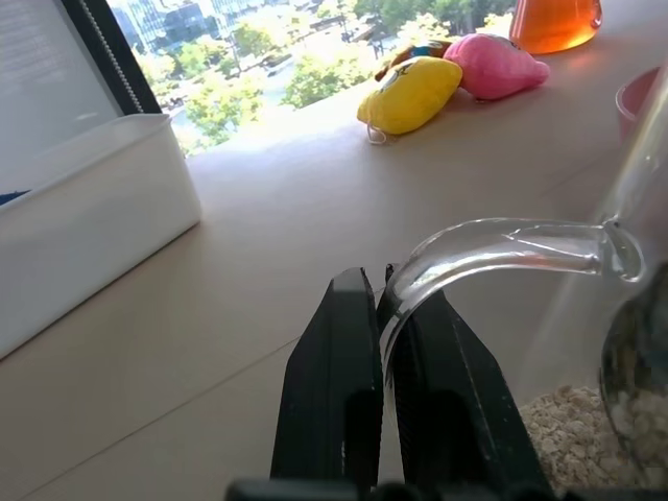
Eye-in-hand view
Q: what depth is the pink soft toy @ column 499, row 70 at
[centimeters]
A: approx. 36.3 cm
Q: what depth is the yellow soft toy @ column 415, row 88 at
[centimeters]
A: approx. 36.1 cm
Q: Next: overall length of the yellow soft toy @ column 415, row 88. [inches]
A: approx. 3.2 in
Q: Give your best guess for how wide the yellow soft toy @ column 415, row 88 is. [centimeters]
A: approx. 5.7 cm
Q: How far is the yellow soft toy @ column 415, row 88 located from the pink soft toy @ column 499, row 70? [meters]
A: approx. 0.079 m
